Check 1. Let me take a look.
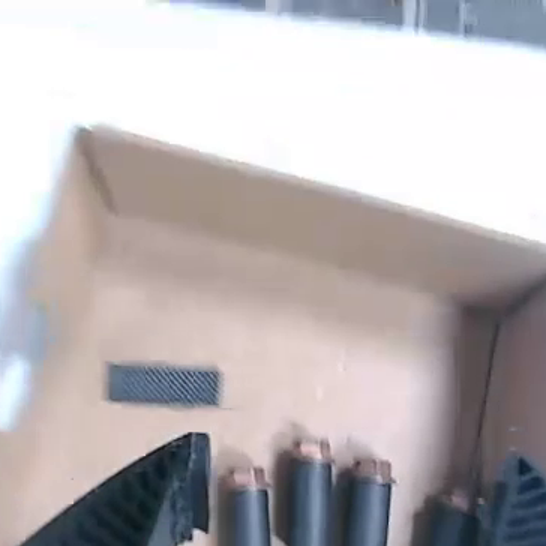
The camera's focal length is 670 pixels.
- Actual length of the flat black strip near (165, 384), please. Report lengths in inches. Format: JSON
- {"answer_in": 2}
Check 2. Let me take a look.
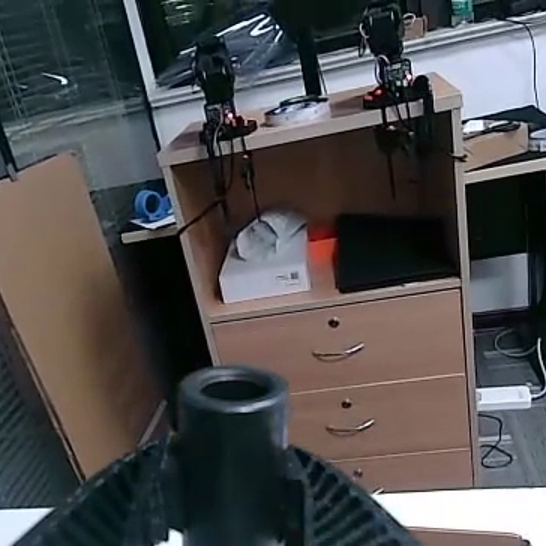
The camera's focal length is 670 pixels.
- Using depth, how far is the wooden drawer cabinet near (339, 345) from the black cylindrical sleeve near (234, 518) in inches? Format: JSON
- {"answer_in": 58}
